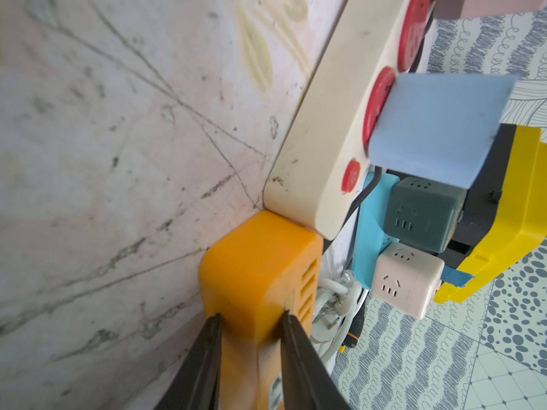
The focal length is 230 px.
Question: Between pixel (371, 140) and the orange socket @ (258, 262), how far is it?
Answer: 7.8 cm

Question: What depth would a depth sensor at the camera report for pixel (496, 341)?
Answer: 60.5 cm

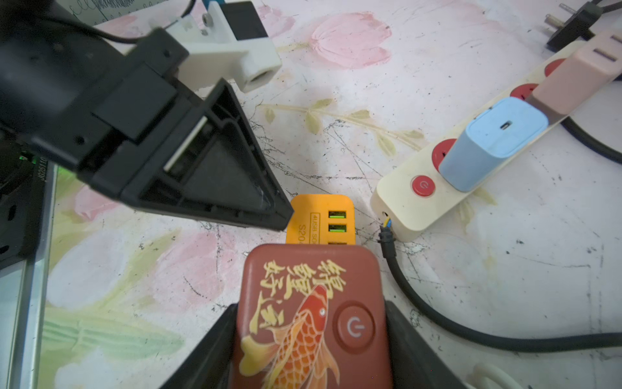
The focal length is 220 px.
Question: Between the socket @ (313, 205) and pixel (512, 51), how far is it?
Answer: 30.2 cm

Question: What depth would a depth sensor at the camera report for the socket @ (313, 205)?
Answer: 16.1 cm

